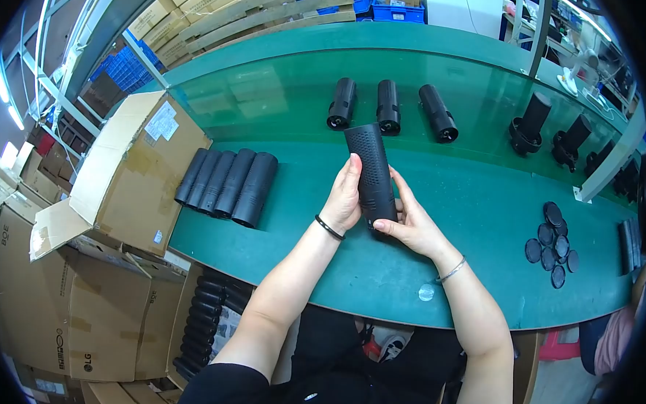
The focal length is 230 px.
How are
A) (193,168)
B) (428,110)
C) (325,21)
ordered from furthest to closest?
(325,21), (193,168), (428,110)

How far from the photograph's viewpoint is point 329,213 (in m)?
0.337

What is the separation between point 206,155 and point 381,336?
1027 millimetres

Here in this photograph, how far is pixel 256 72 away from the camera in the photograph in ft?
4.929

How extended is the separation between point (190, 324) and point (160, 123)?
2.917 ft

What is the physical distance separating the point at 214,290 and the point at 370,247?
786 millimetres

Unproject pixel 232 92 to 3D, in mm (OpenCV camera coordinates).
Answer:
(-759, -937, 1636)

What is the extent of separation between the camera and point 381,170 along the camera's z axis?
31.5cm

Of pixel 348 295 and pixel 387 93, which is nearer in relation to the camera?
pixel 348 295

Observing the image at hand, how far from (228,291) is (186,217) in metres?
0.483

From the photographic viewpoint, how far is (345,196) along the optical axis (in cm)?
32.5

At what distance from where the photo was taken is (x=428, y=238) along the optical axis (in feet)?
0.994

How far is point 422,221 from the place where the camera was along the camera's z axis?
1.022 feet

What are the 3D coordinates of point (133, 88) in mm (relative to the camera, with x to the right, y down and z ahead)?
(-1863, -1136, 1411)

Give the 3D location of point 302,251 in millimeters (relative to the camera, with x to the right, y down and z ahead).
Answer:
(-32, 77, 343)

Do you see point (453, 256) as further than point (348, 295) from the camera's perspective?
No

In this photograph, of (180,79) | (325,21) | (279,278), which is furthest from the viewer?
(180,79)

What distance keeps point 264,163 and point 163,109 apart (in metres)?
0.309

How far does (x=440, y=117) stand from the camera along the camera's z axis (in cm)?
43.0

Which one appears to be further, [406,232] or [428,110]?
[428,110]

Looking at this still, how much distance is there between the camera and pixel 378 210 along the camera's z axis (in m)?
0.333

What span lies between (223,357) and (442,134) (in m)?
0.571

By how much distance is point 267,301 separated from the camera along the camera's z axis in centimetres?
32.3
